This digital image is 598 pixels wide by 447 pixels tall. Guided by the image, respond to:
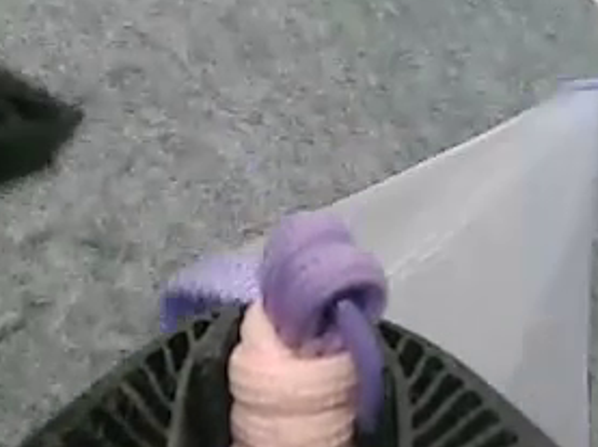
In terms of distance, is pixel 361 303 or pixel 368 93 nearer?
pixel 361 303

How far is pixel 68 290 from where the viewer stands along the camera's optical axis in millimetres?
304

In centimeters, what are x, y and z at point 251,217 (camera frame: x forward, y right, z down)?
(34.3, -1.7, -0.2)

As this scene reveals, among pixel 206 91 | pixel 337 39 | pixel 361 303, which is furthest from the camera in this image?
pixel 337 39

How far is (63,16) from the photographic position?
36.6 centimetres

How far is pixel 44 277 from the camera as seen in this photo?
30.4 cm

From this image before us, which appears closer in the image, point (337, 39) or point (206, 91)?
point (206, 91)

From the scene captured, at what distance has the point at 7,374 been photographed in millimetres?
284

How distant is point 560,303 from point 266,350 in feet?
0.93

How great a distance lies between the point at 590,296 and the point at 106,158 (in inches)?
7.45

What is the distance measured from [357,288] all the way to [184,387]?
0.02 meters

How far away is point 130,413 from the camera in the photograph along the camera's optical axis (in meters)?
0.10

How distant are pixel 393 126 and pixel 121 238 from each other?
12.7 cm

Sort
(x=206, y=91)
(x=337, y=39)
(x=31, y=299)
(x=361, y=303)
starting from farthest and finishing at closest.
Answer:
(x=337, y=39) > (x=206, y=91) > (x=31, y=299) > (x=361, y=303)

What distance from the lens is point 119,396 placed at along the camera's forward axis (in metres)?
0.10

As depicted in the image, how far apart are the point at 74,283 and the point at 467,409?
22.0 centimetres

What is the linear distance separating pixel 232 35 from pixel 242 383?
303 mm

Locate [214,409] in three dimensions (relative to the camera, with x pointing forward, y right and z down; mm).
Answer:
(108, -9, 20)

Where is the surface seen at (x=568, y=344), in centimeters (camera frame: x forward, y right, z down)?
(35.7, 9.9, 4.5)

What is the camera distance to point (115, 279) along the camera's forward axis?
12.26 inches

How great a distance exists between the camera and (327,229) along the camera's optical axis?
101 millimetres

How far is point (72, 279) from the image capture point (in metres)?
0.31
